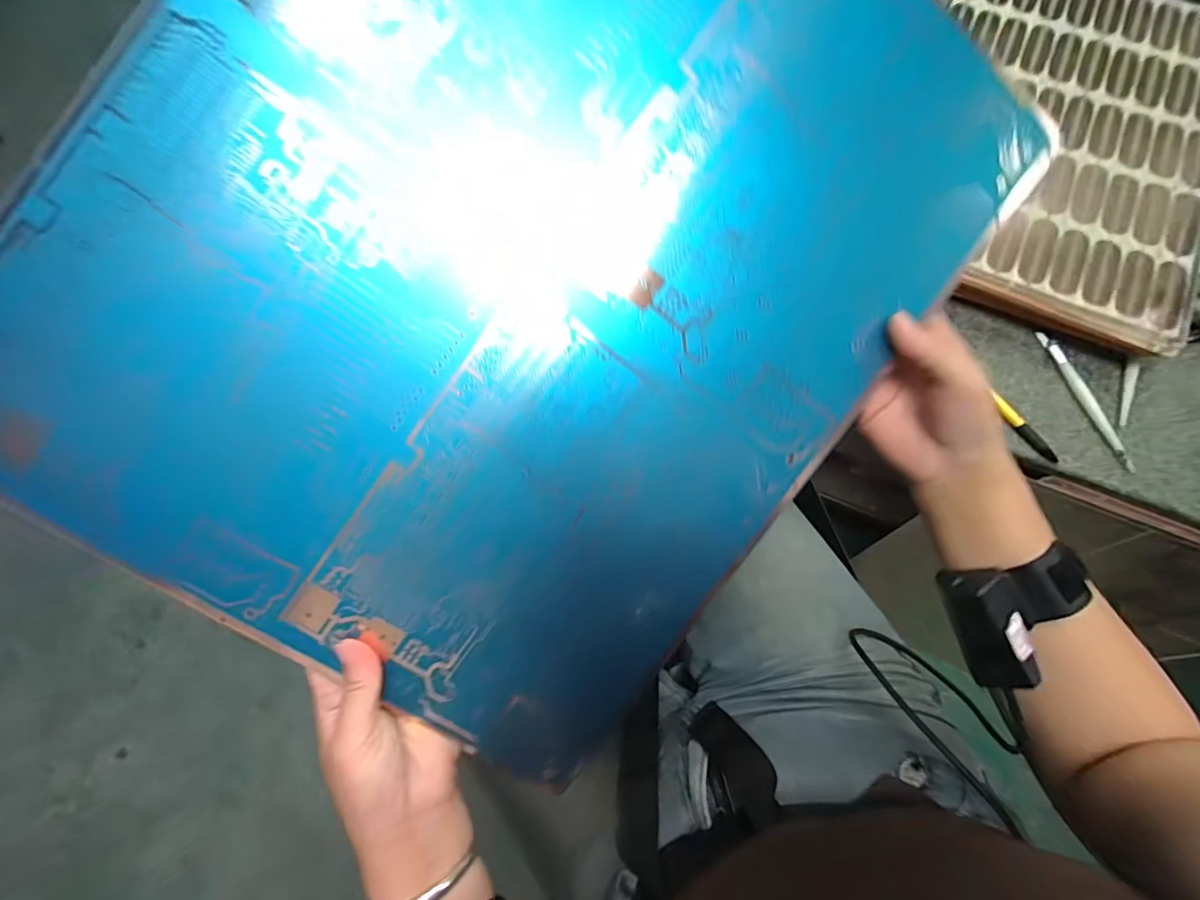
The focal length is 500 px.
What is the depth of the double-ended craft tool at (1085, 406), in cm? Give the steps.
Edge pixels: (1039, 331), (1135, 473)
Real size across the line of sight ≈ 16.6 cm
Size in the image = sqrt((1135 - 1039)^2 + (473 - 331)^2) = 171 px
Distance from the camera = focal length * real size / size in the image = 500 * 16.6 / 171 = 48.5 cm
